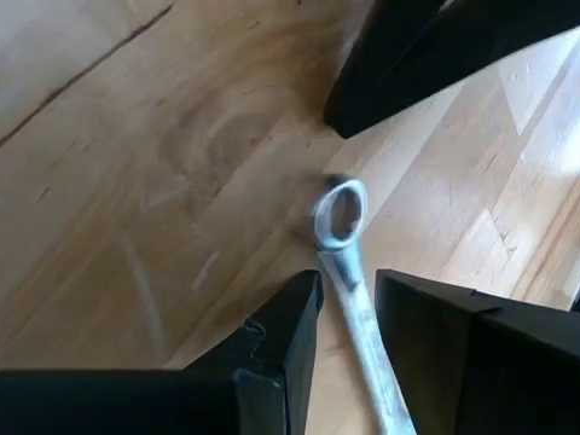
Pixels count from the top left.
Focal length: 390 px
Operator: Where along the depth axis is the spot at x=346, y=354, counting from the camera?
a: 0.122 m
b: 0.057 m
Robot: a
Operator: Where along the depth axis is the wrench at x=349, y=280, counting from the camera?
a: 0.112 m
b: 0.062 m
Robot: a
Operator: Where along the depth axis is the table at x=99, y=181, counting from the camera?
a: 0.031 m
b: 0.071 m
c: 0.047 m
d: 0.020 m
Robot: b
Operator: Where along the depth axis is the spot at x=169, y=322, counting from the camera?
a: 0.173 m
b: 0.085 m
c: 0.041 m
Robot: b
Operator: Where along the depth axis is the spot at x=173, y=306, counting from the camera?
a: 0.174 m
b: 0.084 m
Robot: b
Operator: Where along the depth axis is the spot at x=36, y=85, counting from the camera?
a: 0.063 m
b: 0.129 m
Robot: a
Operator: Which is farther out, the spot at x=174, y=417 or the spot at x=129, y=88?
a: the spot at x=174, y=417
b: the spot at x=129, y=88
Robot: b
